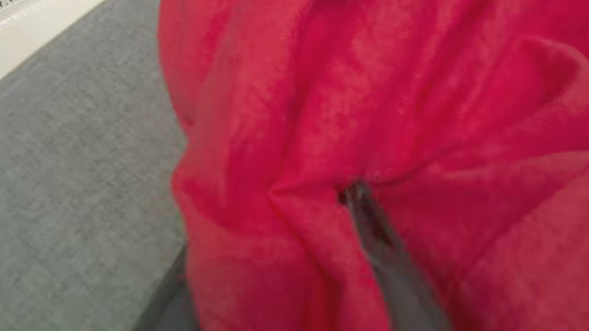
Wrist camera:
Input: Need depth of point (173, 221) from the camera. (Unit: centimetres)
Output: From the lens, point (173, 221) is about 10.4 cm away.
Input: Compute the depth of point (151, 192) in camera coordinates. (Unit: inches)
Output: Seen from the camera, point (151, 192) lies at a depth of 4.2 in.
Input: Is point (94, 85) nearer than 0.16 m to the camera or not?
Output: yes
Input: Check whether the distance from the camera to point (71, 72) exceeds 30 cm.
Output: no
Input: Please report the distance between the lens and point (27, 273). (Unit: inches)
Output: From the viewpoint of this photo, point (27, 273) is 4.0 in away.
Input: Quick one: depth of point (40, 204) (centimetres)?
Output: The distance between the lens and point (40, 204) is 10.8 cm.
